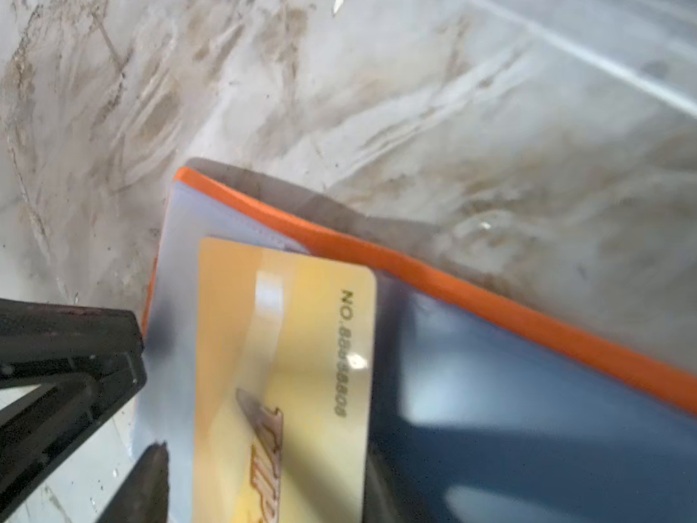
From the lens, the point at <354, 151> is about 10.3 centimetres away.
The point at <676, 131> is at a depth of 7.7 centimetres.
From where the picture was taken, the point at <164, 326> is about 13.0 centimetres away.
